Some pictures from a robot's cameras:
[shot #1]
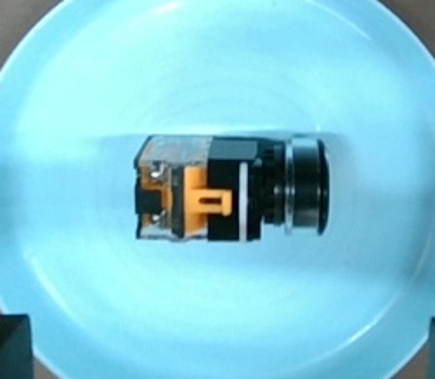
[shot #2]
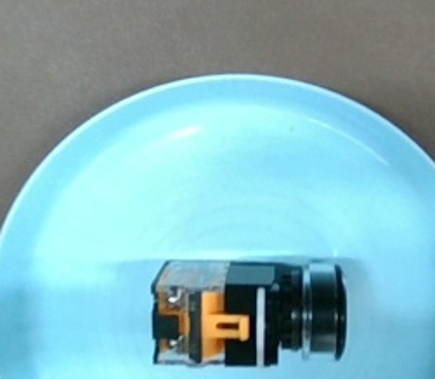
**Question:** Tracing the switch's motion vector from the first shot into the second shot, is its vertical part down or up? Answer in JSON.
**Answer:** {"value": "down"}

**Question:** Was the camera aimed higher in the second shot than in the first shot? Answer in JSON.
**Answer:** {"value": "yes"}

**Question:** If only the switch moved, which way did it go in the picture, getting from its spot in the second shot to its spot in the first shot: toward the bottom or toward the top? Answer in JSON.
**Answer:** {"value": "toward the top"}

